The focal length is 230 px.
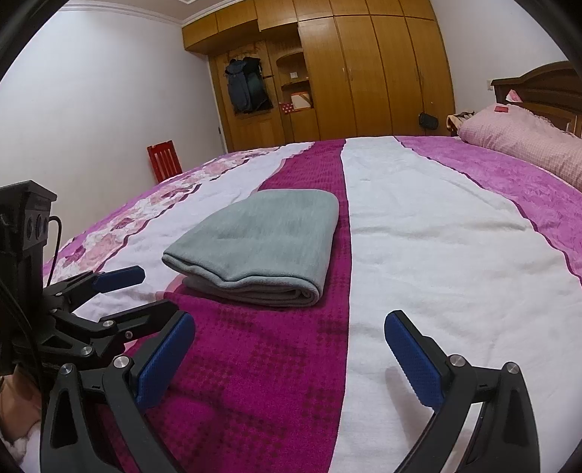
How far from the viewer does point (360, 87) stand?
79.75 inches

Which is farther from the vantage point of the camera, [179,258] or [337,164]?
[337,164]

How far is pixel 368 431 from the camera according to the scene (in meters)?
0.084

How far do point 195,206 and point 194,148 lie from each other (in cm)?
250.6

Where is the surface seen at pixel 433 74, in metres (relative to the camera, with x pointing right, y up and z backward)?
(1.565, 1.817, -1.712)

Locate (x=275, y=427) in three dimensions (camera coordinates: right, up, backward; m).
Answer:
(-0.009, -0.105, -0.096)

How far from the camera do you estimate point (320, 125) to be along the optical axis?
7.756 ft

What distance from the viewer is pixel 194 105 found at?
247.7 centimetres

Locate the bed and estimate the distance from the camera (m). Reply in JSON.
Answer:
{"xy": [440, 238], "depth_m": 0.224}

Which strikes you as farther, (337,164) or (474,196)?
(337,164)

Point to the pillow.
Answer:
(530,143)

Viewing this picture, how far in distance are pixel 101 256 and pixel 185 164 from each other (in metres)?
2.372

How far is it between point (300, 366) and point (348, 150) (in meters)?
0.816

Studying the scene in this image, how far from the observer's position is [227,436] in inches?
3.57

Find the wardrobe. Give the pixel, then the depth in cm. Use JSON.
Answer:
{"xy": [346, 69], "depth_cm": 196.0}

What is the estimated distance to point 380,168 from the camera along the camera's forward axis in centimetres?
51.7

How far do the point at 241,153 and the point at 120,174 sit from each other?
1.160 meters

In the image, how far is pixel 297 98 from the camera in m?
2.390

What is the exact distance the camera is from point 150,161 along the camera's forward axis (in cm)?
185.9

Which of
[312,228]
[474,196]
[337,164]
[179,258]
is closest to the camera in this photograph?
[179,258]
